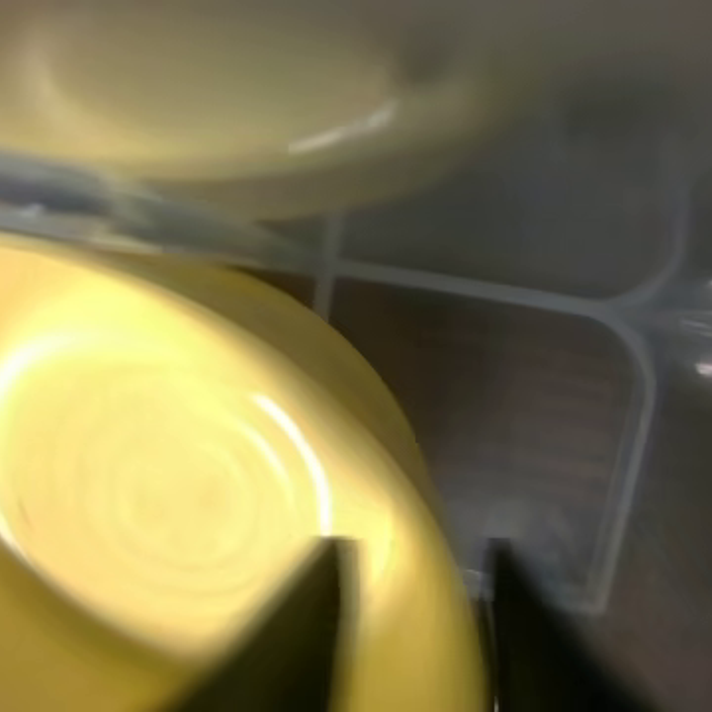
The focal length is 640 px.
### Am I, at my fingertips, closer than 0.1 m to the yellow bowl located at (74,463)? Return JSON.
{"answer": true}

